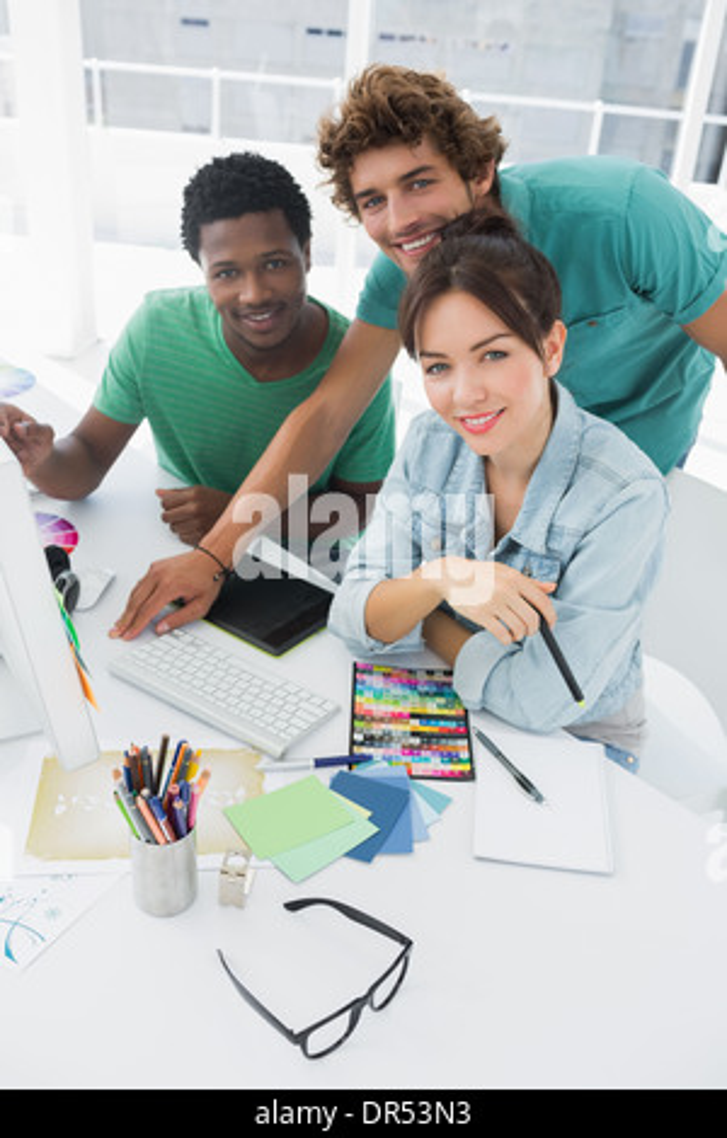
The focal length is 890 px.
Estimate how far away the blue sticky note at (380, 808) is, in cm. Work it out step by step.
Edge pixels: (370, 771), (370, 862)
True size ≈ 10.1 cm
Size in pixels = 862 - 771 = 91 px
Depth = focal length · true size / size in pixels = 890 · 10.1 / 91 = 98.8 cm
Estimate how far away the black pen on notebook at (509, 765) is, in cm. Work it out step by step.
Edge pixels: (474, 730), (543, 803)
True size ≈ 11.6 cm
Size in pixels = √((543 - 474)² + (803 - 730)²) = 100 px
Depth = focal length · true size / size in pixels = 890 · 11.6 / 100 = 103.2 cm
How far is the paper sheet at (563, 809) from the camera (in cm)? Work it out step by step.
Edge pixels: (478, 717), (611, 874)
True size ≈ 23.0 cm
Size in pixels = √((611 - 478)² + (874 - 717)²) = 206 px
Depth = focal length · true size / size in pixels = 890 · 23.0 / 206 = 99.4 cm
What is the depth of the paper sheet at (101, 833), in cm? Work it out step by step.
Edge pixels: (34, 800), (260, 794)
True size ≈ 24.2 cm
Size in pixels = √((260 - 34)² + (800 - 794)²) = 226 px
Depth = focal length · true size / size in pixels = 890 · 24.2 / 226 = 95.3 cm
